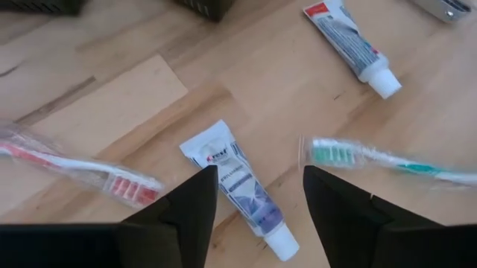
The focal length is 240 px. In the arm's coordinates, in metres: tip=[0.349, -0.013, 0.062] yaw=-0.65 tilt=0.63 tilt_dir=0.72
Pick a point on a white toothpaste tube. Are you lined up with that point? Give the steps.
White toothpaste tube: at (240, 188)
Going straight down, the gripper lands at: (245, 186)
Error right in the image: about -0.003 m
Error up in the image: about -0.002 m
Image right, in the arm's axes = (cos(yaw), sin(yaw)) = (cos(-0.65), sin(-0.65)) = (0.796, -0.605)
Image up, in the arm's axes = (-sin(yaw), cos(yaw)) = (0.605, 0.796)
Move = error right * image right + error up * image up = -0.003 * (0.796, -0.605) + (-0.002) * (0.605, 0.796) = (-0.004, 0.000) m
Goal = tip + move = (0.349, -0.013) + (-0.004, 0.000) = (0.345, -0.013) m
Length of the move = sqrt((-0.004)^2 + 0.000^2) = 0.004 m
Lined up (within 0.02 m)? 0.004 < 0.02, so yes
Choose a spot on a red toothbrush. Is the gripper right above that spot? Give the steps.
Red toothbrush: at (82, 167)
Going straight down, the gripper lands at: (245, 186)
Error right in the image: about -0.106 m
Error up in the image: about 0.011 m
Image right, in the arm's axes = (cos(yaw), sin(yaw)) = (cos(-0.65), sin(-0.65)) = (0.796, -0.605)
Image up, in the arm's axes = (-sin(yaw), cos(yaw)) = (0.605, 0.796)
Move = error right * image right + error up * image up = -0.106 * (0.796, -0.605) + 0.011 * (0.605, 0.796) = (-0.078, 0.073) m
Goal = tip + move = (0.349, -0.013) + (-0.078, 0.073) = (0.271, 0.060) m
Length of the move = sqrt((-0.078)^2 + 0.073^2) = 0.107 m
Lined up (within 0.02 m)? 0.107 >= 0.02, so no
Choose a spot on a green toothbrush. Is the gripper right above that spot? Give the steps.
Green toothbrush: at (387, 161)
Going straight down, the gripper lands at: (245, 186)
Error right in the image: about 0.110 m
Error up in the image: about 0.019 m
Image right, in the arm's axes = (cos(yaw), sin(yaw)) = (cos(-0.65), sin(-0.65)) = (0.796, -0.605)
Image up, in the arm's axes = (-sin(yaw), cos(yaw)) = (0.605, 0.796)
Move = error right * image right + error up * image up = 0.110 * (0.796, -0.605) + 0.019 * (0.605, 0.796) = (0.099, -0.051) m
Goal = tip + move = (0.349, -0.013) + (0.099, -0.051) = (0.448, -0.064) m
Length of the move = sqrt(0.099^2 + (-0.051)^2) = 0.111 m
Lined up (within 0.02 m)? 0.111 >= 0.02, so no
